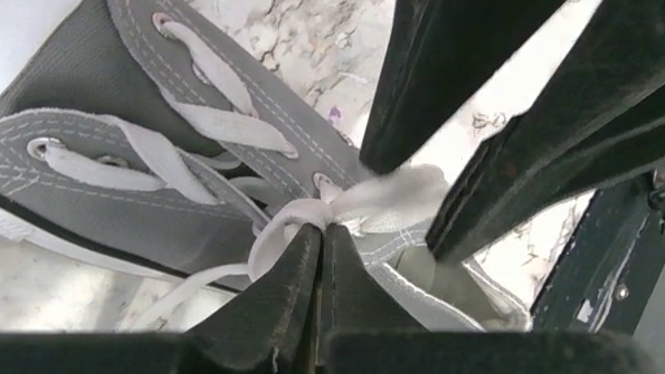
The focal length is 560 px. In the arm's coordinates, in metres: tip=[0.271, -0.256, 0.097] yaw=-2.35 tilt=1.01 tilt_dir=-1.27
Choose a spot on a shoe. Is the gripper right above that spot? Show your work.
Shoe: at (16, 61)
Spot straight below the gripper: (275, 225)
Error right in the image ~ -0.067 m
Error up in the image ~ 0.044 m
Image right, in the arm's axes = (cos(yaw), sin(yaw)) = (cos(-2.35), sin(-2.35)) = (-0.703, -0.711)
Image up, in the arm's axes = (-sin(yaw), cos(yaw)) = (0.711, -0.703)
Move = error right * image right + error up * image up = -0.067 * (-0.703, -0.711) + 0.044 * (0.711, -0.703) = (0.078, 0.017) m
New position = tip + move = (0.271, -0.256) + (0.078, 0.017) = (0.349, -0.239) m
Distance to move = sqrt(0.078**2 + 0.017**2) = 0.080 m
Lined up (within 0.02 m)? 0.080 >= 0.02, so no
